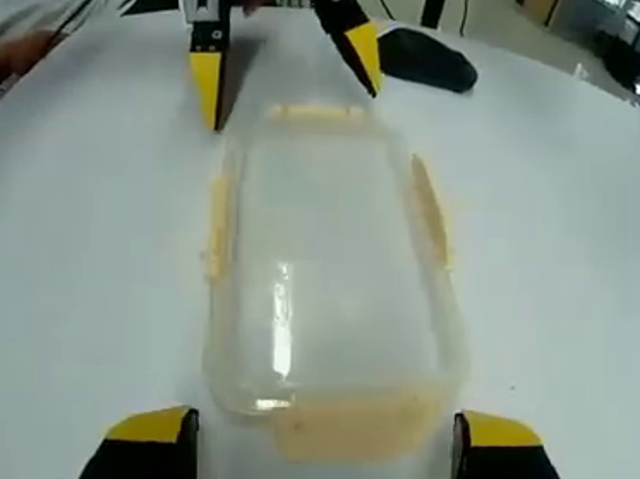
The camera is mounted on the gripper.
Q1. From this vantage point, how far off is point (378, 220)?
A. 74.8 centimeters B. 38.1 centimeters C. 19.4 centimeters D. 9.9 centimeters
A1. C. 19.4 centimeters

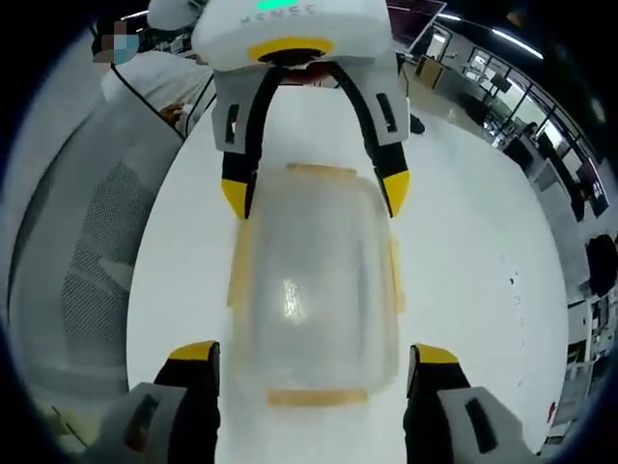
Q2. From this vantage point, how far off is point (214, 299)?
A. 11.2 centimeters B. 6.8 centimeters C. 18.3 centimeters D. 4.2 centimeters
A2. C. 18.3 centimeters

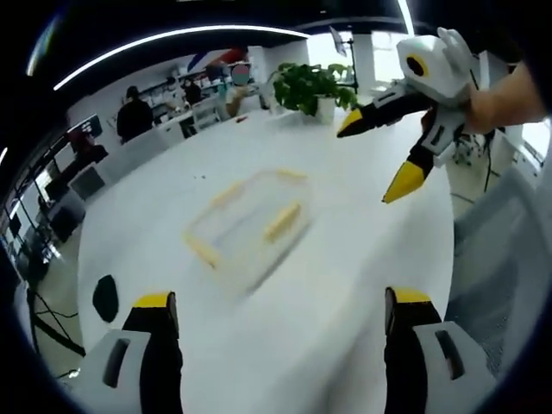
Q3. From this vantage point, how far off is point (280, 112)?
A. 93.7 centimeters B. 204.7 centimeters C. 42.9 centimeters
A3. A. 93.7 centimeters

